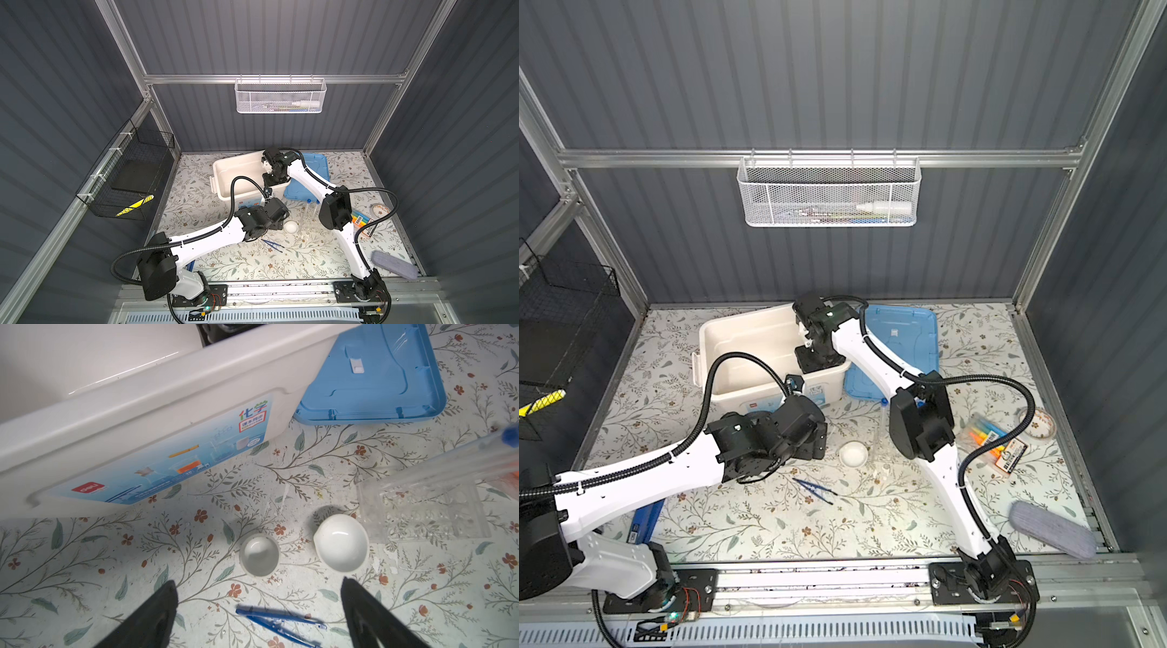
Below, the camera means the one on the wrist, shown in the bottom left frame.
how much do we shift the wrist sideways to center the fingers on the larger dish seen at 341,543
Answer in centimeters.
Right: 11 cm.

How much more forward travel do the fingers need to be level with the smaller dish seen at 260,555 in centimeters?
Around 10 cm.

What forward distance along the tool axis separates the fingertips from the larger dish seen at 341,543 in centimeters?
Around 11 cm.

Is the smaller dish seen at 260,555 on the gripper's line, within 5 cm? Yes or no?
No.

